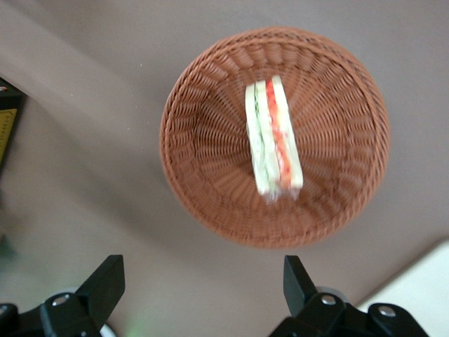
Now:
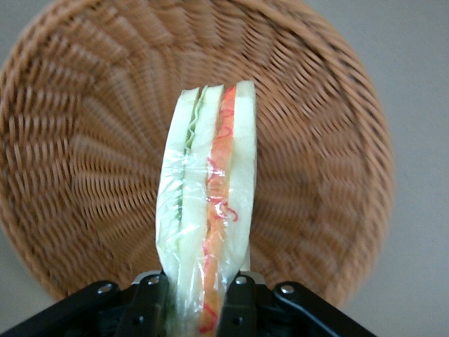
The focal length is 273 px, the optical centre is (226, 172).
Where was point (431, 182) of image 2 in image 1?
[419, 127]
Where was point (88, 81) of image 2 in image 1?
[205, 94]
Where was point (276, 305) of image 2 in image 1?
on the gripper
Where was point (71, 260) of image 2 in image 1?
[203, 199]
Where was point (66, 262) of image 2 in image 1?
[201, 200]
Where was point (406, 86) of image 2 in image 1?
[397, 69]
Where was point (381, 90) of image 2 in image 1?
[381, 74]
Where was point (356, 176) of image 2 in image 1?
[368, 128]
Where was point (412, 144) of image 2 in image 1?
[405, 105]
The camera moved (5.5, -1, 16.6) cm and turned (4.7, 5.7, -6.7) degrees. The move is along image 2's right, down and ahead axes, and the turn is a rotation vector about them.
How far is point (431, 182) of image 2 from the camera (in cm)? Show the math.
Match in image 1: (419, 127)
Lens distortion: small
Without the rotation = (419, 127) rotated by (-4.7, -5.7, 6.7) degrees = (382, 171)
Parallax in x = 382 - 431 = -49 px
Pixels from centre = 382 - 226 = 156 px
Depth = (focal length × move right - pixels from centre × move ahead) / parallax = (273 × 5.5 - 156 × 16.6) / (-49) = (1501.5 - 2589.6) / (-49) = -1088.1 / (-49) = 22.2 cm
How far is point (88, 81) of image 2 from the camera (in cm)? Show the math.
Match in image 1: (205, 94)
Lens distortion: small
Without the rotation = (205, 94) rotated by (-4.7, -5.7, 6.7) degrees = (186, 114)
Parallax in x = 186 - 88 = 98 px
Pixels from centre = 186 - 226 = -40 px
Depth = (focal length × move right - pixels from centre × move ahead) / parallax = (273 × 5.5 - (-40) × 16.6) / 98 = (1501.5 - (-664)) / 98 = 2165.5 / 98 = 22.1 cm
